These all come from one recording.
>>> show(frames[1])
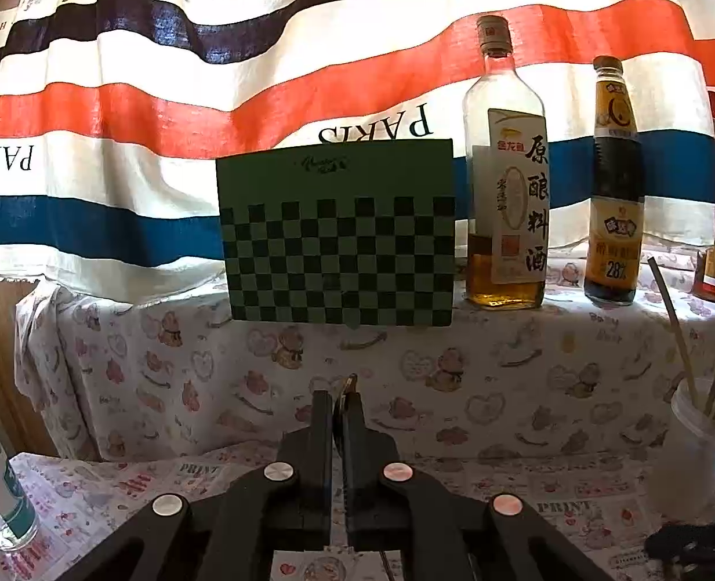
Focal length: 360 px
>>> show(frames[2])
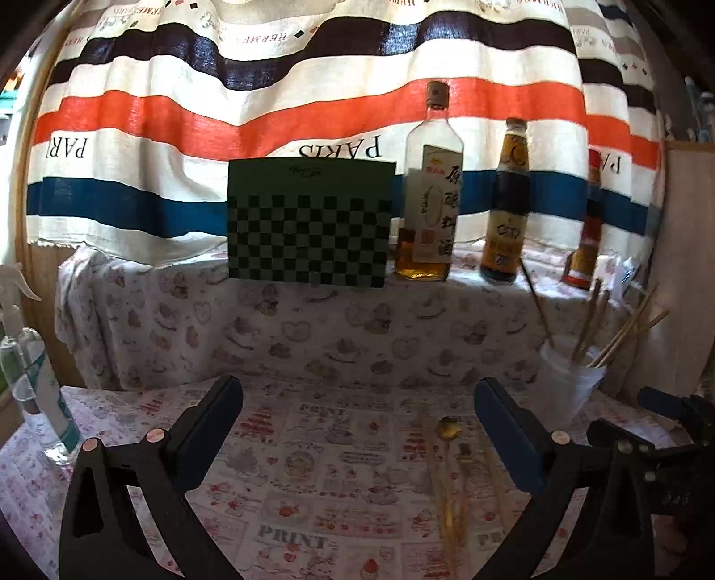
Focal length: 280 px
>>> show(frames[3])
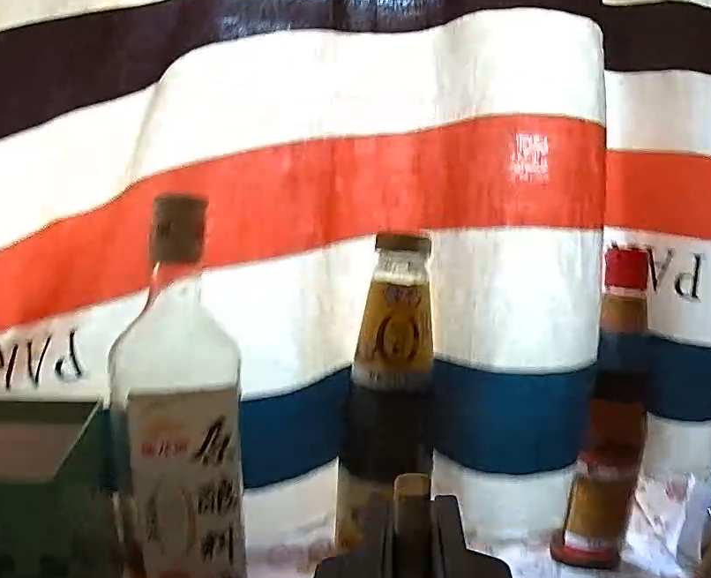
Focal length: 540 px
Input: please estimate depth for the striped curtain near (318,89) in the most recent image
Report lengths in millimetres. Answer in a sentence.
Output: The camera sees the striped curtain near (318,89) in the most recent image at a depth of 297 millimetres.
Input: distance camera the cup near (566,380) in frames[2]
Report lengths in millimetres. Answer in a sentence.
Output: The estimated depth of the cup near (566,380) in frames[2] from the camera is 233 millimetres.
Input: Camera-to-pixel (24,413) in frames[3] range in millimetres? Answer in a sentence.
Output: Measured from the camera, pixel (24,413) in frames[3] is 298 millimetres away.
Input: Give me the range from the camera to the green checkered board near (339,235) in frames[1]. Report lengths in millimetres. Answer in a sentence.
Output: The image puts the green checkered board near (339,235) in frames[1] at a depth of 244 millimetres.
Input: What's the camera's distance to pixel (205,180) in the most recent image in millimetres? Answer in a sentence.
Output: The z-distance from the camera to pixel (205,180) in the most recent image is 288 millimetres.
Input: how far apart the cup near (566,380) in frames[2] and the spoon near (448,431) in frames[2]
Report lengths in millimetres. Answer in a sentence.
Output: The direct distance between the cup near (566,380) in frames[2] and the spoon near (448,431) in frames[2] works out to 149 millimetres.
